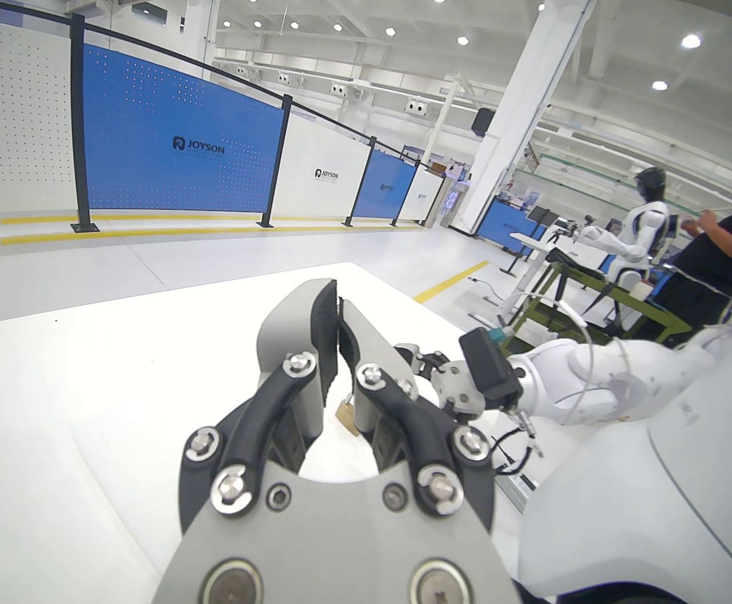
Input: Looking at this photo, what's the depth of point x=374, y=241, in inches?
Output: 136.8 in.
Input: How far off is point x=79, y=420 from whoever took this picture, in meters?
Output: 0.283 m.
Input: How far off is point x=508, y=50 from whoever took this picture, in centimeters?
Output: 402.1 cm.
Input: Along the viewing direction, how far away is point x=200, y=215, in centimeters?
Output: 232.1 cm.
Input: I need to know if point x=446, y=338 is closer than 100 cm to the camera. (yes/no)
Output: Yes.
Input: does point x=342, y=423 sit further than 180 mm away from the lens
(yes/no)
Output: Yes.
